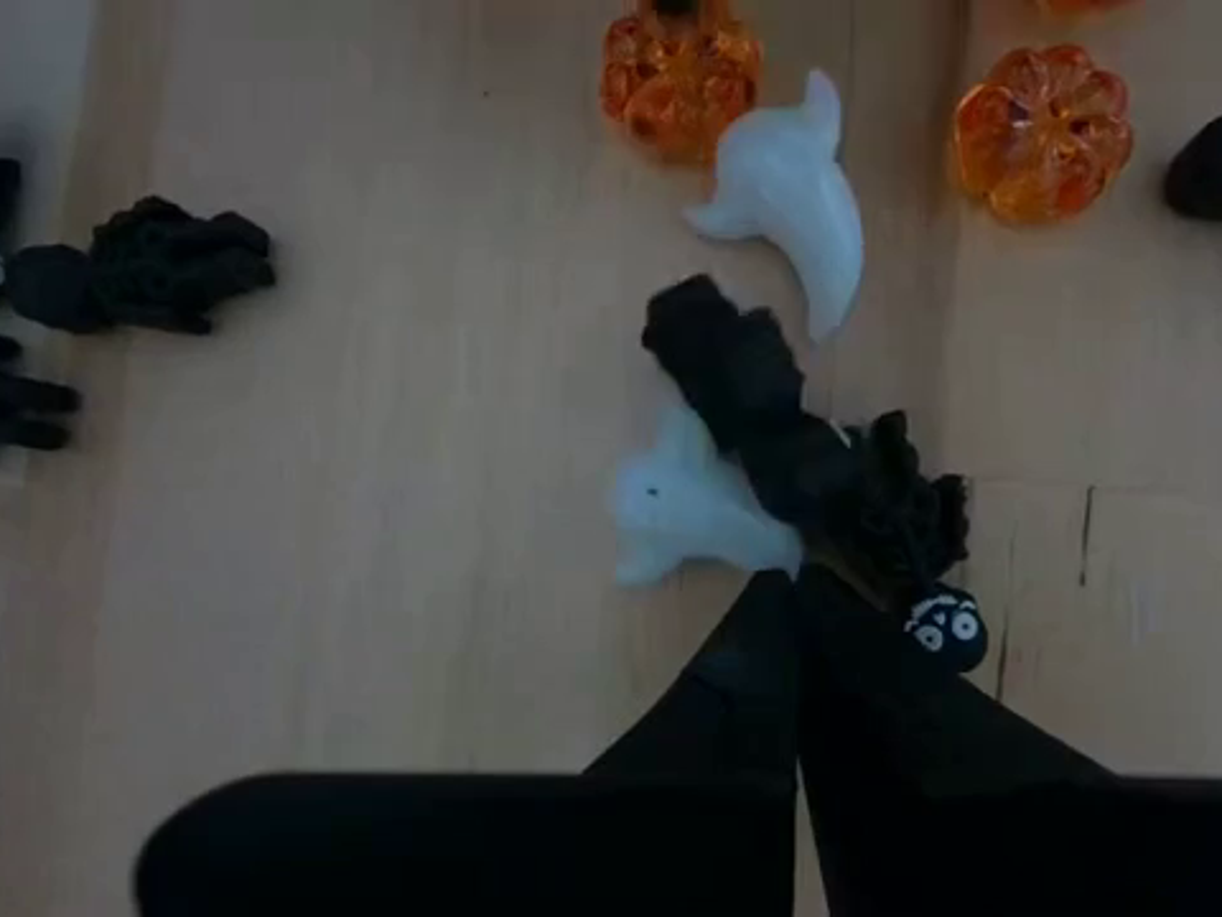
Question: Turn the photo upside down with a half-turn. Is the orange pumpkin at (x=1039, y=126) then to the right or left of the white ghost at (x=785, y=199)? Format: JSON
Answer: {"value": "left"}

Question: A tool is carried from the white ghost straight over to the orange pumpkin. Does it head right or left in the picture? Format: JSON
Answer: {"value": "right"}

